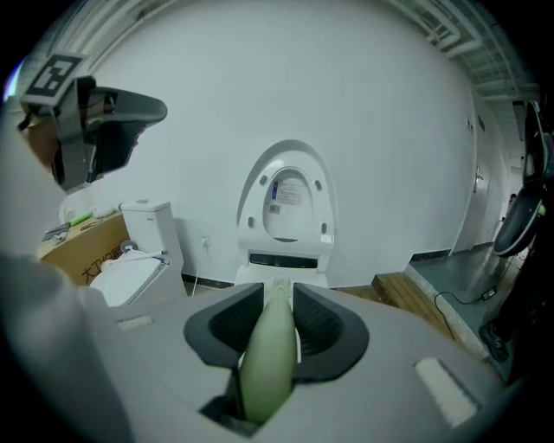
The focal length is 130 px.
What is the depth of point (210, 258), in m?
0.794
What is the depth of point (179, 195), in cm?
65.2
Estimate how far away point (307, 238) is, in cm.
50.3
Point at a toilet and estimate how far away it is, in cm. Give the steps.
Position in the image: (287, 207)
Endpoints: (237, 211), (336, 214)
Span in the image = sqrt((336 - 237)^2 + (214 - 211)^2) = 99 px
Physical span ≈ 40.2 cm
Depth = focal length * physical span / span in the image = 130 * 40.2 / 99 = 52.8 cm
